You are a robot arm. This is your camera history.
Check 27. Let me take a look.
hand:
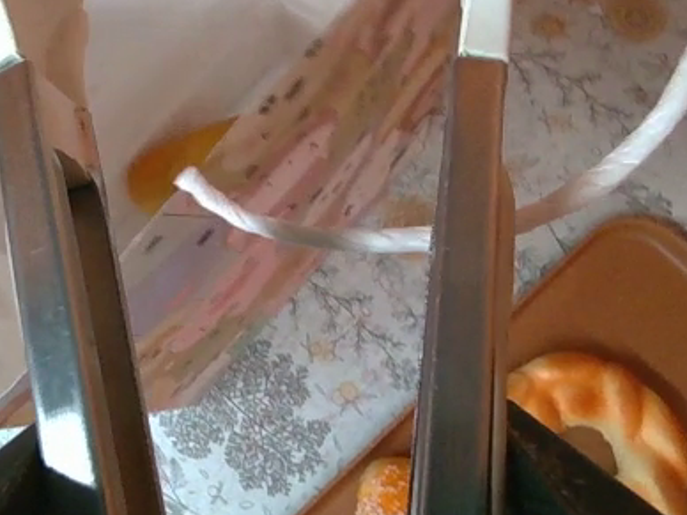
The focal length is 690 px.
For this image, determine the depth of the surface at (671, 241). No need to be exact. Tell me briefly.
Roughly 42 centimeters.
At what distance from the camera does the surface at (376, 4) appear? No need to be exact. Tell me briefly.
Looks like 18 centimeters.
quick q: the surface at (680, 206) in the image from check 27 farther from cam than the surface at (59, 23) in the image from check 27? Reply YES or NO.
YES
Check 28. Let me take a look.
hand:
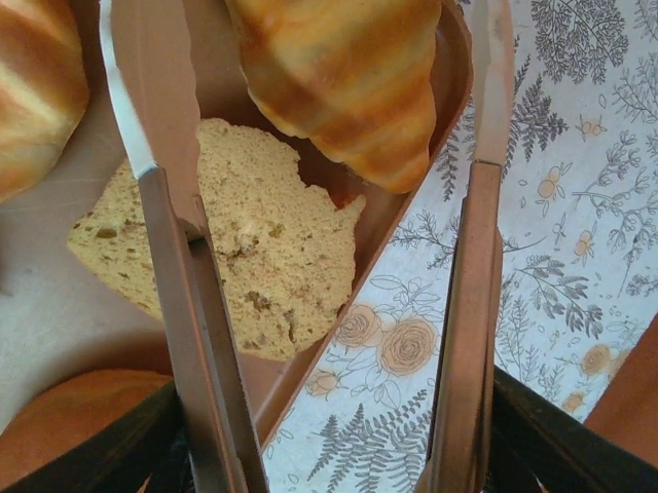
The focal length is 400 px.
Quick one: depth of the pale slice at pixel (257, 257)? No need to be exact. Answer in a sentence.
It's about 17 centimeters away.
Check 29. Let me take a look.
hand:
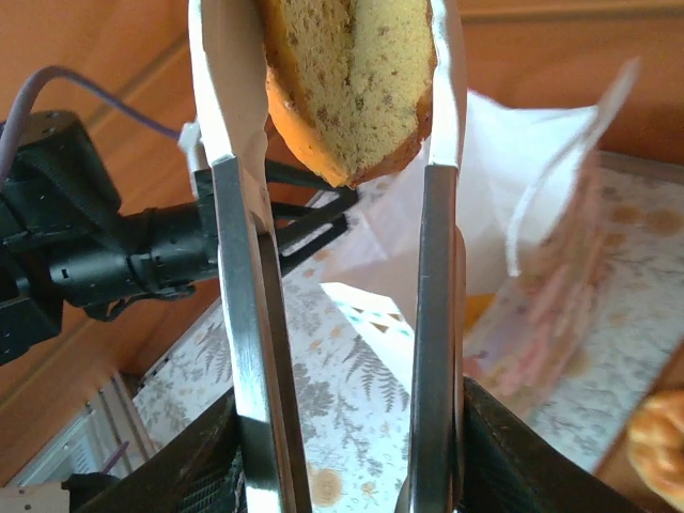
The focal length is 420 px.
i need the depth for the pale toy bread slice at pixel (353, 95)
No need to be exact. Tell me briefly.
Depth: 13 centimeters.
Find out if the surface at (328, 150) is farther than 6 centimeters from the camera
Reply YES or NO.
YES
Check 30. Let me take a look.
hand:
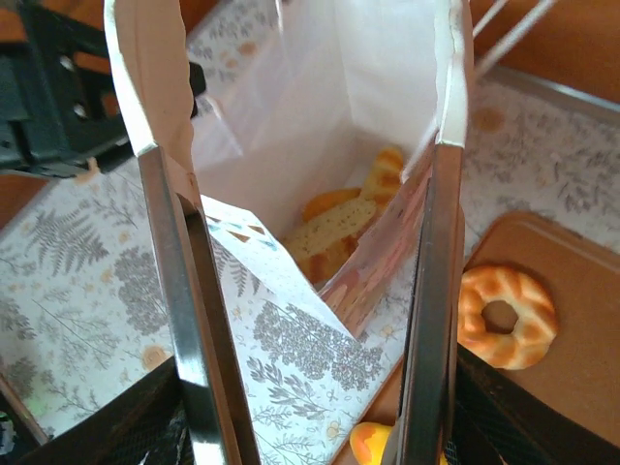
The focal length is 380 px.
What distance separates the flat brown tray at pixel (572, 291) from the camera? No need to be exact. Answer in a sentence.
The camera is 39 centimeters from the flat brown tray at pixel (572, 291).
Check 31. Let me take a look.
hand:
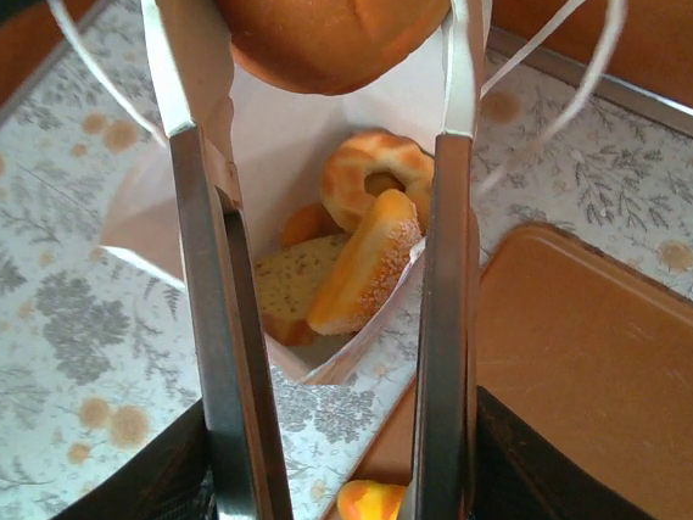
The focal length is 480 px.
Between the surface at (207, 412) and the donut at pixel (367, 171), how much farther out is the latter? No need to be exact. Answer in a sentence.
I'd say 32 centimeters.
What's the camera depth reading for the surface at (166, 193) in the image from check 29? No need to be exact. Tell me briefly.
Somewhere near 68 centimeters.
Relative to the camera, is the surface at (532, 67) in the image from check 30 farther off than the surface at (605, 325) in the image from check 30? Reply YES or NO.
YES
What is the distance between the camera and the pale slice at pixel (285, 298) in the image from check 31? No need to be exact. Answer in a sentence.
It's 36 centimeters away.
